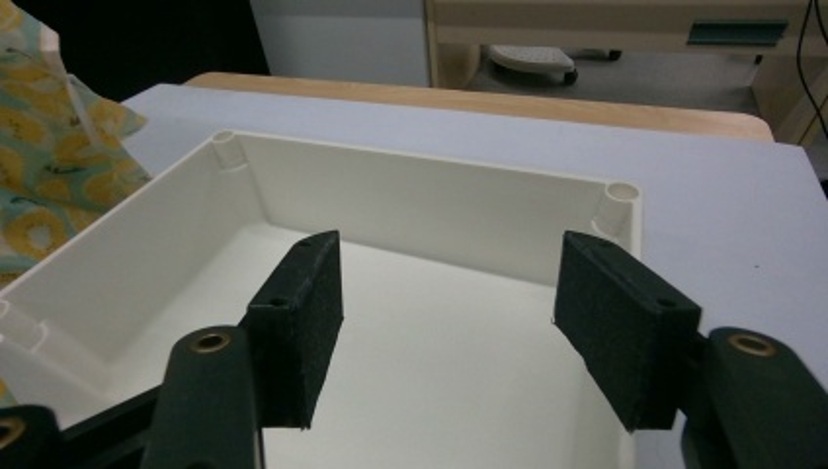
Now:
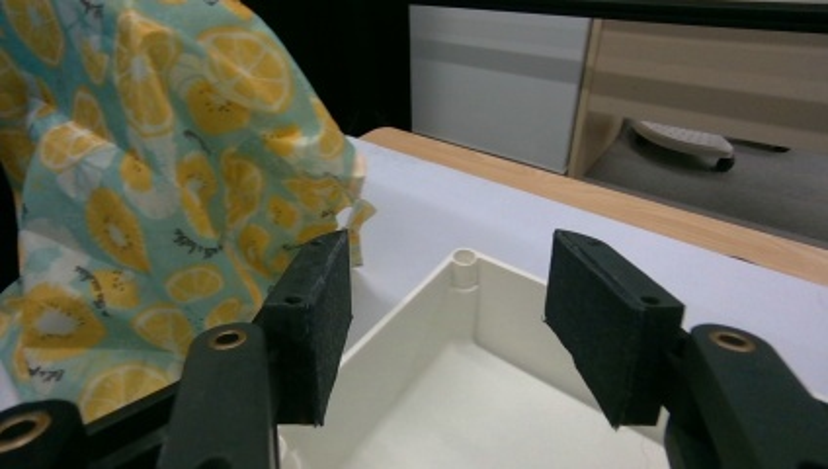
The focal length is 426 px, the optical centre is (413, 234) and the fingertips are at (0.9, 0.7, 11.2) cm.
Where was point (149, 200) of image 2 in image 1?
out of view
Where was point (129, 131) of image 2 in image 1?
out of view
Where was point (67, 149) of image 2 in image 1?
out of view
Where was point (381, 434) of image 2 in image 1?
[174, 314]
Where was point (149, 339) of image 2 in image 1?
out of view
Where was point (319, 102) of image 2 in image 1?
out of view
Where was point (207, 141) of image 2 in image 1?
out of view
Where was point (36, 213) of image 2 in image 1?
out of view
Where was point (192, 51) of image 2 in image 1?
out of view
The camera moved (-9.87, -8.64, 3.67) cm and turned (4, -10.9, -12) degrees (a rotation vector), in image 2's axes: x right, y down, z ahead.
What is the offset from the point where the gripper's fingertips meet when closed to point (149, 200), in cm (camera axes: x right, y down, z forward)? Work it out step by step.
Match in image 1: out of view, so can't triangulate
Depth by eye ≈ 20.9 cm
Right of the camera ≈ -13.1 cm
Down from the camera ≈ -1.7 cm
From the fingertips = (right, down, depth) - fingertips = (-13.1, -1.7, 20.9) - (0.9, 0.7, 11.2) = (-14.0, -2.4, 9.7) cm
Between the fingers? no
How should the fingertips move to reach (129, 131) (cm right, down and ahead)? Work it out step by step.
Match in image 1: out of view, so can't triangulate
Depth by eye ≈ 20.2 cm
Right of the camera = (x - centre x) * depth / focal length = (129 - 413) * 20.2 / 426 = -13.5 cm
Down from the camera = (y - centre y) * depth / focal length = (131 - 234) * 20.2 / 426 = -4.9 cm
From the fingertips = (right, down, depth) - fingertips = (-13.5, -4.9, 20.2) - (0.9, 0.7, 11.2) = (-14.4, -5.6, 9.0) cm
Between the fingers? no
